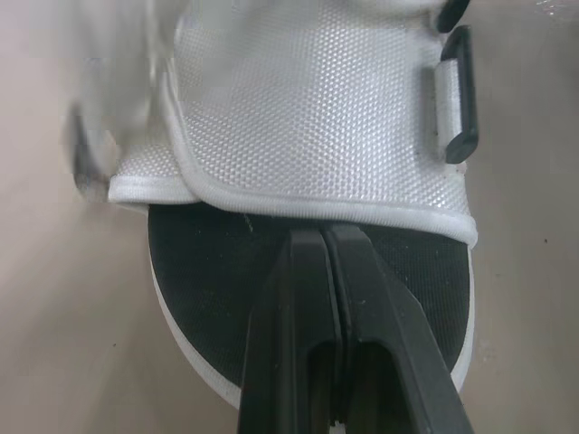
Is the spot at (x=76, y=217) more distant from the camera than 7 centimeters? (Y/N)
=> Y
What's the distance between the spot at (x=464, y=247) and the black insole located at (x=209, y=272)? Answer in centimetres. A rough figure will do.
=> Roughly 7 centimeters in a straight line.
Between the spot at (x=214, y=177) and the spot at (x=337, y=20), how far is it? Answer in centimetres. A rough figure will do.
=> It comes to 6 centimeters.
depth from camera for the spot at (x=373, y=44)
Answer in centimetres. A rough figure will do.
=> Around 11 centimeters.
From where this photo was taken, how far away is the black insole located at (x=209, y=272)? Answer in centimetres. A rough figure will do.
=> Somewhere near 10 centimeters.
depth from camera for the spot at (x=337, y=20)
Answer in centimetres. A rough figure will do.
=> It's about 11 centimeters away.
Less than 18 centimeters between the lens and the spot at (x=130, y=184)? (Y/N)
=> Y
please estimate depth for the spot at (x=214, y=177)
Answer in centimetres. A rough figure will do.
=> Looks like 10 centimeters.
